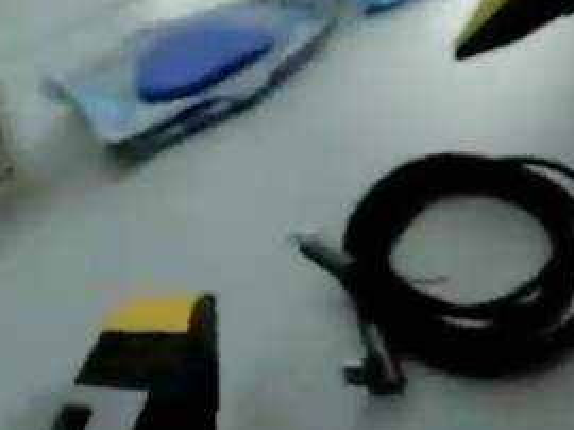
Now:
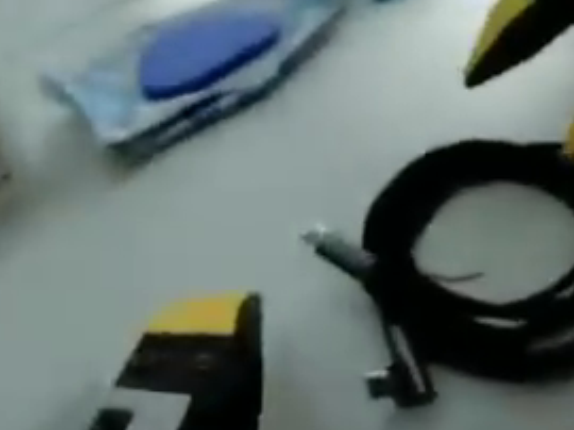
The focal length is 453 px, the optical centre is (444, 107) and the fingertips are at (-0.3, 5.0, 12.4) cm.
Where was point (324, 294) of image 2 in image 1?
[305, 290]
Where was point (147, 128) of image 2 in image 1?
[144, 130]
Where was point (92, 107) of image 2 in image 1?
[91, 107]
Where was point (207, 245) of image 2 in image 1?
[198, 243]
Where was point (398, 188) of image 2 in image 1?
[376, 197]
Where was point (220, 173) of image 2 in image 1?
[212, 176]
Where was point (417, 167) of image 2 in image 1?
[394, 177]
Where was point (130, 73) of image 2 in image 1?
[128, 75]
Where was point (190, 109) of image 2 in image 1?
[185, 113]
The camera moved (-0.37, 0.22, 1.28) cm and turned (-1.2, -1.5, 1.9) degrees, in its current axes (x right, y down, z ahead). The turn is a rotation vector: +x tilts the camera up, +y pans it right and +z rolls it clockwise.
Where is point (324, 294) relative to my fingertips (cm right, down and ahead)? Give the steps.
Same point in image 1: (305, 290)
Lens distortion: too large to triangulate
Depth ≈ 13.9 cm
Right of the camera ≈ -4.0 cm
Down from the camera ≈ 6.3 cm
Offset = (right, down, depth) − fingertips = (-4.0, 6.3, 13.9) − (-0.3, 5.0, 12.4) = (-3.7, 1.3, 1.5) cm
Between the fingers? maybe
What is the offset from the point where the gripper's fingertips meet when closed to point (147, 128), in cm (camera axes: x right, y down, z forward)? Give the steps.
Same point in image 1: (144, 130)
Lens distortion: too large to triangulate
Depth ≈ 18.6 cm
Right of the camera ≈ -14.5 cm
Down from the camera ≈ 1.0 cm
Offset = (right, down, depth) − fingertips = (-14.5, 1.0, 18.6) − (-0.3, 5.0, 12.4) = (-14.2, -4.0, 6.2) cm
Between the fingers? no
